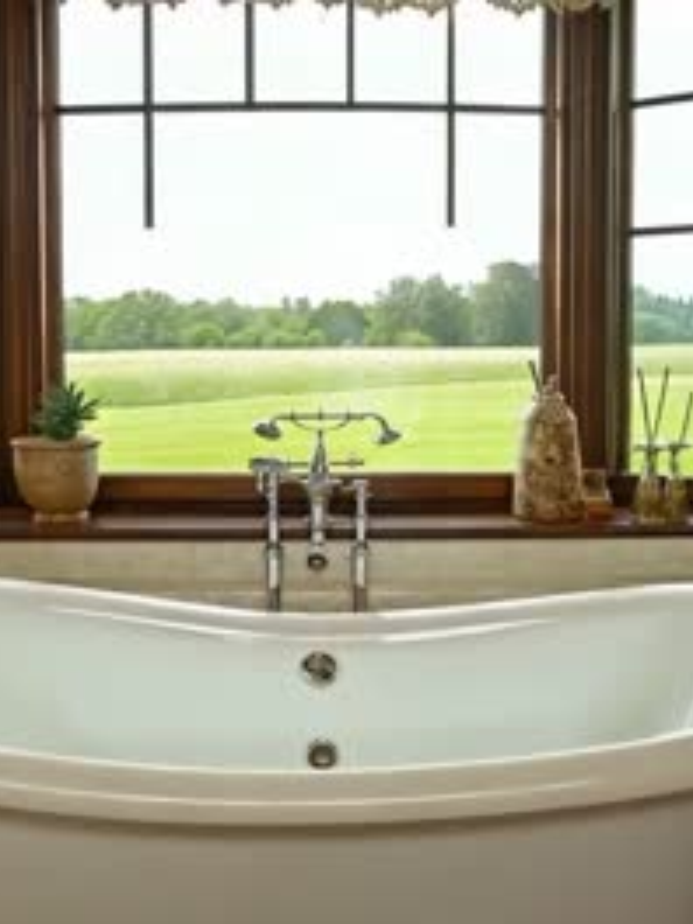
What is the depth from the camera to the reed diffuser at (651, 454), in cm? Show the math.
Edges: (644, 372), (640, 522)
Physical size parallel to the image plane ≈ 31.0 cm
Apparent size = √((644 - 640)² + (522 - 372)²) = 150 px
Focal length ≈ 1270 px
Depth = focal length · physical size / apparent size = 1270 · 31.0 / 150 = 262.5 cm
